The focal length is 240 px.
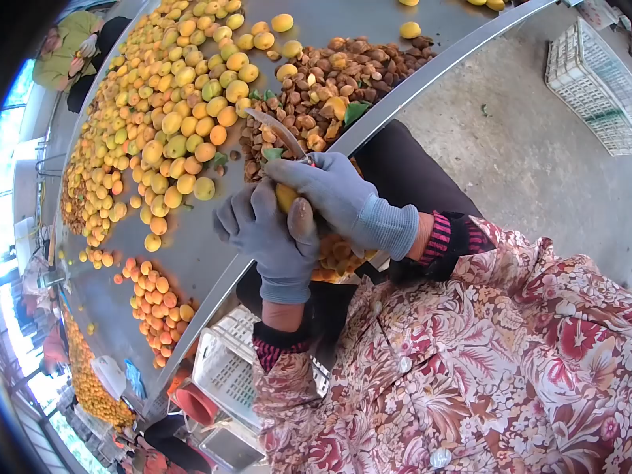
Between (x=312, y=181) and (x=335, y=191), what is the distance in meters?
0.019

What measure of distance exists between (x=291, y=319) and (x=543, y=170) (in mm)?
904

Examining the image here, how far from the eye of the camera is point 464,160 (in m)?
0.630

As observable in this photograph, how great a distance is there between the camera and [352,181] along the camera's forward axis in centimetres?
19.8

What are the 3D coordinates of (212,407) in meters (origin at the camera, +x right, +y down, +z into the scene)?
(-0.473, 0.708, 0.786)

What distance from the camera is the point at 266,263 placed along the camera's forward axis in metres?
0.238

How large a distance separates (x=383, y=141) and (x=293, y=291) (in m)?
0.248

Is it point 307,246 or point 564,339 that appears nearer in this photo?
point 564,339

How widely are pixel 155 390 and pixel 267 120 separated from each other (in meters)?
1.011

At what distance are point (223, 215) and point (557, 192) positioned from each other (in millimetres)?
981

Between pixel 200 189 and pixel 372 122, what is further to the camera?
pixel 200 189

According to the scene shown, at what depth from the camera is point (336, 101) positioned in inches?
12.00

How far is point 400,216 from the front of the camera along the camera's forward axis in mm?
187

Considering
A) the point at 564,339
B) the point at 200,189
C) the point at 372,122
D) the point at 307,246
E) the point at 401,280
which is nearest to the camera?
the point at 564,339

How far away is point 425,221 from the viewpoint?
187 mm

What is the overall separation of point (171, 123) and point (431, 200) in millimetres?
480

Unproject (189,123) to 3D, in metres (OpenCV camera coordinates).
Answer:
(-0.252, -0.220, 0.390)

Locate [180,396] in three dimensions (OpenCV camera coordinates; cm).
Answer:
(-64.7, 69.2, 80.2)

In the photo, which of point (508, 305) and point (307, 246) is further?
point (307, 246)

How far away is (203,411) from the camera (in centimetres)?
86.7

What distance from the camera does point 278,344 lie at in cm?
26.2

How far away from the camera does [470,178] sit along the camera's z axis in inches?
24.86

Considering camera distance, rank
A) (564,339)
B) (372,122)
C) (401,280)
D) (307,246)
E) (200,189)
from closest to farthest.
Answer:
(564,339)
(307,246)
(401,280)
(372,122)
(200,189)
